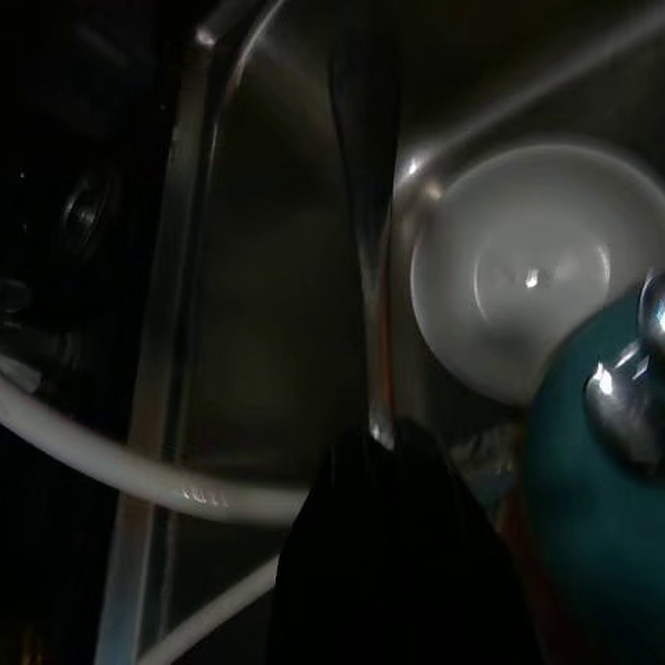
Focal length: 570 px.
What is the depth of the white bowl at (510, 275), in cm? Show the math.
True size ≈ 16.8 cm
Opposite edges: (428, 344), (640, 166)
Size in the image = √((640 − 428)² + (344 − 166)²) = 277 px
Distance from the camera = focal length × true size ÷ size in the image = 570 × 16.8 ÷ 277 = 34.6 cm
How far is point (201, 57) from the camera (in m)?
0.40
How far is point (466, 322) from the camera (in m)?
0.37
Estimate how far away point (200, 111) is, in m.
0.39
